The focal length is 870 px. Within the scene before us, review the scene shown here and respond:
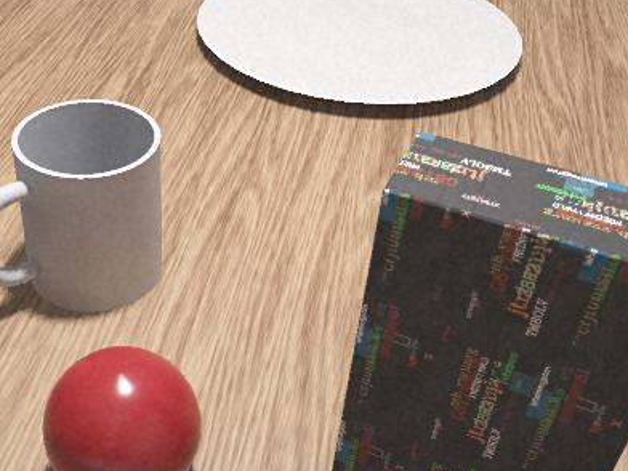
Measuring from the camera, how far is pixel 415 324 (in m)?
0.296

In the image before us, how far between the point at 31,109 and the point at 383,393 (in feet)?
1.320

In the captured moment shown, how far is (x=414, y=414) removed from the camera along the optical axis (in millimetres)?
320

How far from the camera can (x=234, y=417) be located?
1.355ft

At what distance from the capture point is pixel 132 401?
332 millimetres

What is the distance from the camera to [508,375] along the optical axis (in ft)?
0.963

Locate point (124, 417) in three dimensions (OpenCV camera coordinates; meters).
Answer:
(-0.073, 0.070, 0.329)

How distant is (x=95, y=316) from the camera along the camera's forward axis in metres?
0.456

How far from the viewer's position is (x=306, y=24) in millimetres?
755

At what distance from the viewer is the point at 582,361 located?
27.9 centimetres

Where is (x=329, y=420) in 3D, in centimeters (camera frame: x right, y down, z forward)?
(0.7, 8.8, 41.8)

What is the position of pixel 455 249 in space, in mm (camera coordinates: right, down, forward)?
(43, 4, 273)

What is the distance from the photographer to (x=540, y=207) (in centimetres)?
27.1
